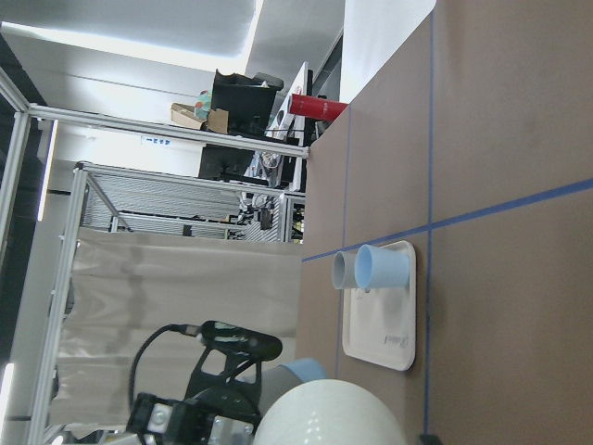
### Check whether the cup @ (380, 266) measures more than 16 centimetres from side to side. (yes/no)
No

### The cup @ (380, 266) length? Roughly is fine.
Roughly 10 centimetres

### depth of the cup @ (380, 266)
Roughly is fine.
Roughly 71 centimetres

